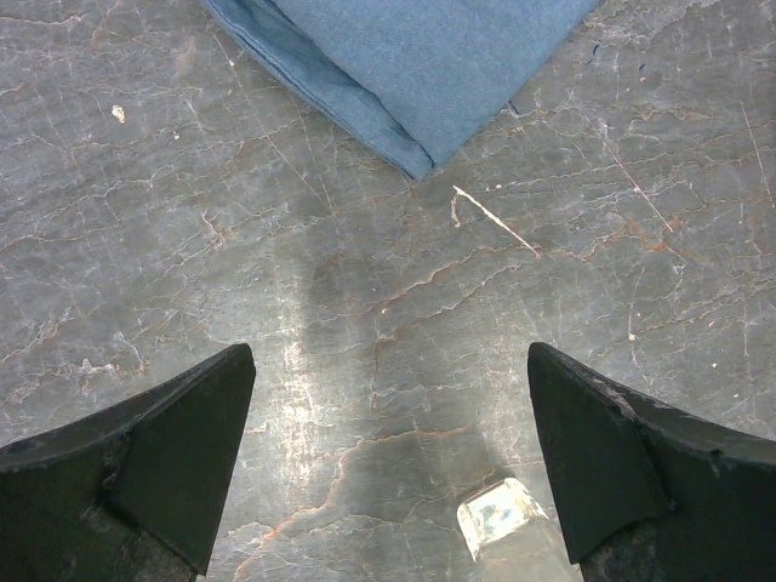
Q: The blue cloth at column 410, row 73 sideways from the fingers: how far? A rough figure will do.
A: It's 1 centimetre to the right.
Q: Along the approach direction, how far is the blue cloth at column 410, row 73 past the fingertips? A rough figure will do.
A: Roughly 17 centimetres.
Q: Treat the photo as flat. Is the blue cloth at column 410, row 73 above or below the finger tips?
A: The blue cloth at column 410, row 73 appears above the finger tips in the photo.
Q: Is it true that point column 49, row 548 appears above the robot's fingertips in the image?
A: No.
